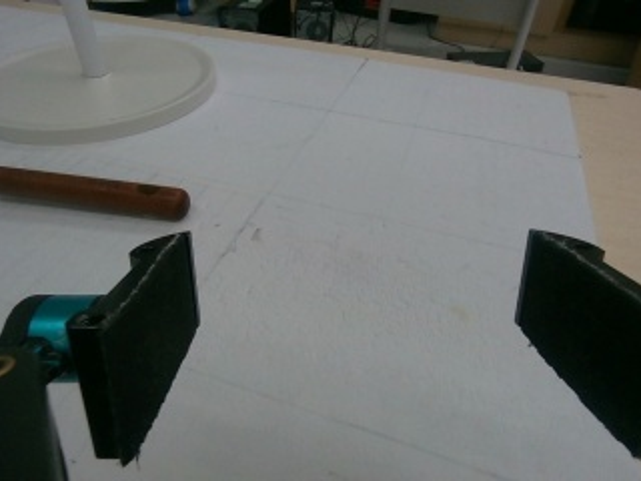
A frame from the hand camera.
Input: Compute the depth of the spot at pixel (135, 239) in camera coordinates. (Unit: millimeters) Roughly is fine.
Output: I'd estimate 241 millimeters.
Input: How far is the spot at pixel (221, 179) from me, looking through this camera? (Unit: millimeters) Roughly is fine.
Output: 286 millimeters or so.
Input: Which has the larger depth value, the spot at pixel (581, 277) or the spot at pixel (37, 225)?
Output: It's the spot at pixel (37, 225).
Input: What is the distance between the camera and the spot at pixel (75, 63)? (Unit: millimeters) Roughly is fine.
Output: Approximately 398 millimeters.
